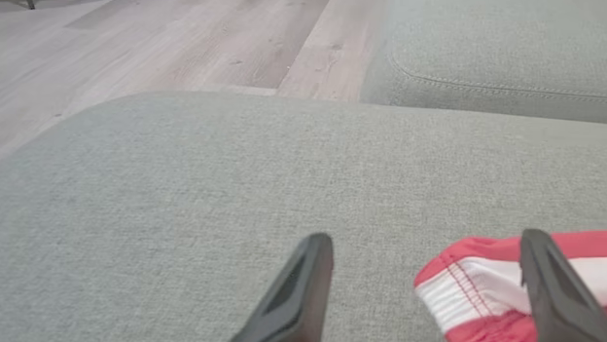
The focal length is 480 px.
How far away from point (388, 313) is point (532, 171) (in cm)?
14.9

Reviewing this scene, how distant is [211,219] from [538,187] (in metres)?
0.19

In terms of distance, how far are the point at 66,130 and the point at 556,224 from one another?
33.9 cm

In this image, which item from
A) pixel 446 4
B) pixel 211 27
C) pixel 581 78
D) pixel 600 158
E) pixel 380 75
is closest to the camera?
pixel 600 158

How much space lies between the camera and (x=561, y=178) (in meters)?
0.27

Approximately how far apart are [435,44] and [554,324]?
1.744ft

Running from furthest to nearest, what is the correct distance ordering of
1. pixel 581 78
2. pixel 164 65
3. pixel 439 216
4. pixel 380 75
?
1. pixel 164 65
2. pixel 380 75
3. pixel 581 78
4. pixel 439 216

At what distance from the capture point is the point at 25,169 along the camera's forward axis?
340mm

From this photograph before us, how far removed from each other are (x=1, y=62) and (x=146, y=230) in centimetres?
139.6

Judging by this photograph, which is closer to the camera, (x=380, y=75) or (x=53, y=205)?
(x=53, y=205)

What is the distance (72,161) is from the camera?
33.9 centimetres

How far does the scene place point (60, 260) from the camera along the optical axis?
25.5 cm

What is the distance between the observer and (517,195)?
0.26 metres

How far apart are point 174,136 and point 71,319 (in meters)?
0.16

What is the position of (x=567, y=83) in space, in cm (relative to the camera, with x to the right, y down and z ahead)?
(29.1, -10.1, 48.7)

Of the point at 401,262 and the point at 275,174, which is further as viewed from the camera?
the point at 275,174

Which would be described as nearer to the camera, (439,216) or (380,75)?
(439,216)

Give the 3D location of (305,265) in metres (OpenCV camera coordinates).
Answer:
(0.001, 0.018, 0.095)

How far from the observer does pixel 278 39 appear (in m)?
1.57

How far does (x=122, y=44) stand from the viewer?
1.54 m

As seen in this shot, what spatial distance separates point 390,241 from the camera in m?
0.24

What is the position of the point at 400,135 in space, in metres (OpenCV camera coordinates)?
(0.068, -0.025, 0.335)

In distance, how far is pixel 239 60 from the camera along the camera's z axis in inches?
56.48
